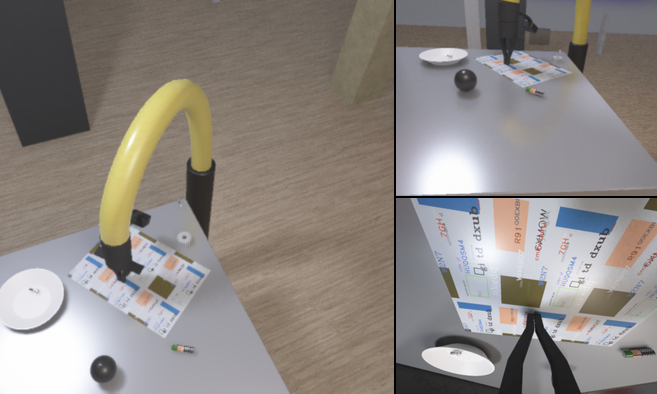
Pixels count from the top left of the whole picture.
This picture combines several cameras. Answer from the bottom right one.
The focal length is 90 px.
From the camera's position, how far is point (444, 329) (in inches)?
6.98

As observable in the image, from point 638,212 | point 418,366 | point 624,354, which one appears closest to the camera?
point 638,212

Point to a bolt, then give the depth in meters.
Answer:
[457, 352], 0.204 meters

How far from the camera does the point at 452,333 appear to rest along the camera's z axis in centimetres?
18.4

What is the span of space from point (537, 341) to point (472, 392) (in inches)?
16.48

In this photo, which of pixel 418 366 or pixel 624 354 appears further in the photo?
pixel 418 366

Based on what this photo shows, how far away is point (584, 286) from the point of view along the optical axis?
0.374 ft

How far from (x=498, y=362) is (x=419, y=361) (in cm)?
24.4

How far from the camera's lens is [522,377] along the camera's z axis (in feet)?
1.06

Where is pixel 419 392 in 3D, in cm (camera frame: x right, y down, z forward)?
(-34.0, 30.5, 28.9)

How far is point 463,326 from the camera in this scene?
0.558 ft

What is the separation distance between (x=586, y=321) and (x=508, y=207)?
0.18 m

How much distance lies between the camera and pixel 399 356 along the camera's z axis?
0.851 feet

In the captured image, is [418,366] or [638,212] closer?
[638,212]

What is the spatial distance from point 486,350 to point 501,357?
0.149 feet

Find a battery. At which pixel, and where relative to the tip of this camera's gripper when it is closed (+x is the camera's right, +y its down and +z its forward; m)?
[637, 352], offset (0.209, 0.080, 0.036)

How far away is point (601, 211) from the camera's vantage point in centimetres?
7.5

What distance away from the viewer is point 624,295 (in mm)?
120

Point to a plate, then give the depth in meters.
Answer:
(459,362), 0.248 meters

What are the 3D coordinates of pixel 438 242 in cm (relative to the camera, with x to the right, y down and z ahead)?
(-9.0, -5.4, 9.3)
